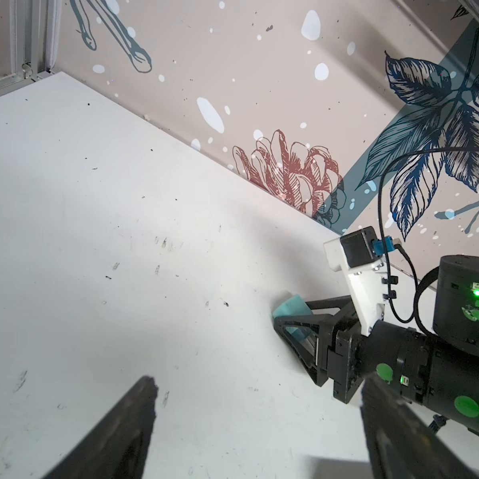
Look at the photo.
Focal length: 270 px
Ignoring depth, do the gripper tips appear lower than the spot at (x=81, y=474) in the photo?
No.

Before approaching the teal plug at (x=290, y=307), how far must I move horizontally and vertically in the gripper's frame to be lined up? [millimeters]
It's 43 millimeters to the right and 132 millimeters down.

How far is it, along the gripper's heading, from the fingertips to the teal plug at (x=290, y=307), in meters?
It's 0.190 meters.

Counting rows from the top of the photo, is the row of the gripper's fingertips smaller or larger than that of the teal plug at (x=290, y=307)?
The row number is larger for the gripper's fingertips.

